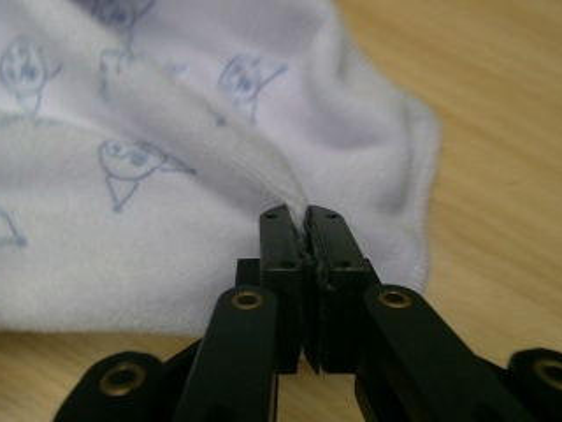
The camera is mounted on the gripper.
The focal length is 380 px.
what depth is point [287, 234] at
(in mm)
92
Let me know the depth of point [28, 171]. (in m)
0.112
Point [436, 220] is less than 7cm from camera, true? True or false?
False
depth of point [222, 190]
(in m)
0.126
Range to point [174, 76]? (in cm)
14.5
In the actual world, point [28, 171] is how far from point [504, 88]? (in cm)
20.2
